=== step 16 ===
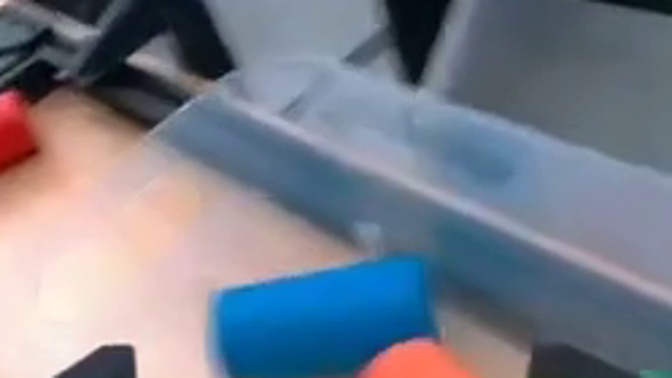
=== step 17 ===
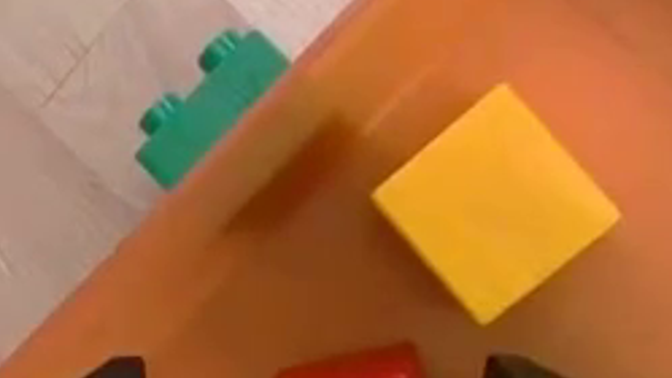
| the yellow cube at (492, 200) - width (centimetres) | 3 |
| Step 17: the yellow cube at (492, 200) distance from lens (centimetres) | 15 |
